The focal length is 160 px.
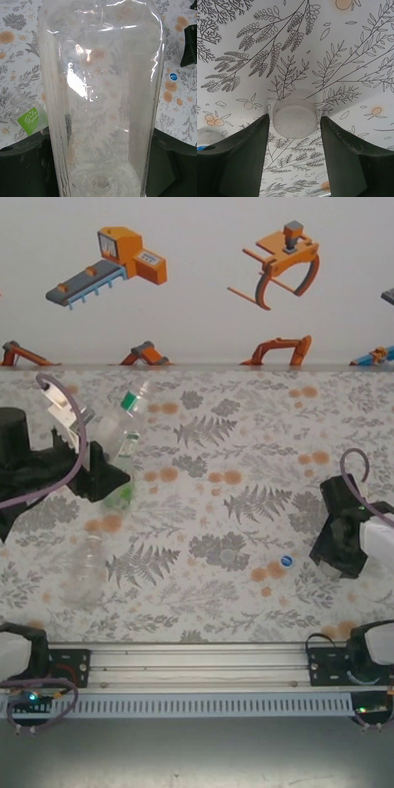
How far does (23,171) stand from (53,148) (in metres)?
0.036

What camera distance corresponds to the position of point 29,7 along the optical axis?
480mm

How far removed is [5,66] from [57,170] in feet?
1.258

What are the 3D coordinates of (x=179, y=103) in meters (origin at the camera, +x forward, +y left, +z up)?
(0.463, -0.236, -0.014)

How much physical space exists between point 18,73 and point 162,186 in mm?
417

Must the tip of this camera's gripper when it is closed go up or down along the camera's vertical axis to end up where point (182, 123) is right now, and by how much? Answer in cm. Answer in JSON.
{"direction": "down", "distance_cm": 5.1}

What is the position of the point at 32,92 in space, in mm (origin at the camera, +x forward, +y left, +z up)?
(397, 163, 15)

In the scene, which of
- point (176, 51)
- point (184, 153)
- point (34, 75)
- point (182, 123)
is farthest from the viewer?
point (176, 51)

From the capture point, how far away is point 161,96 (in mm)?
459

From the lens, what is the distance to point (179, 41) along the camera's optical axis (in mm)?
547

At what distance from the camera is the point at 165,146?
0.249 feet

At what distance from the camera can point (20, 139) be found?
0.357 meters

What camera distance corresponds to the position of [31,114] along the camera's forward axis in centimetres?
32.2

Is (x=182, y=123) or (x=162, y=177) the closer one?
(x=162, y=177)

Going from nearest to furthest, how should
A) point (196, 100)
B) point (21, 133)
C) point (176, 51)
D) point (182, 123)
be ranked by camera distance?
point (21, 133), point (182, 123), point (196, 100), point (176, 51)

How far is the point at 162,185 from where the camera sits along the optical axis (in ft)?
0.251

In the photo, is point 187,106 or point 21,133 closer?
point 21,133

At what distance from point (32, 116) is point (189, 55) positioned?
1.467ft

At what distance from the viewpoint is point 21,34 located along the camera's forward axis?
17.50 inches

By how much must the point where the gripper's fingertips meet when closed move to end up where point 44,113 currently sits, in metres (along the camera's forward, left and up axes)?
(0.186, 0.115, -0.012)

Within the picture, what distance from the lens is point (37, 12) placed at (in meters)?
0.480

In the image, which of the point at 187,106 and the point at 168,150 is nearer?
the point at 168,150

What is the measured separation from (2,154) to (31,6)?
0.541 meters

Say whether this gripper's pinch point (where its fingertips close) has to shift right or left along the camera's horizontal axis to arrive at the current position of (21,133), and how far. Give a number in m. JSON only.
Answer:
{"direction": "left", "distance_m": 0.176}

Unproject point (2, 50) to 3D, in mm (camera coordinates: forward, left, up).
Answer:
(419, 251, 126)

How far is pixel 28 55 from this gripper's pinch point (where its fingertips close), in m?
0.362

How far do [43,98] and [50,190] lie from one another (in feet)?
1.054
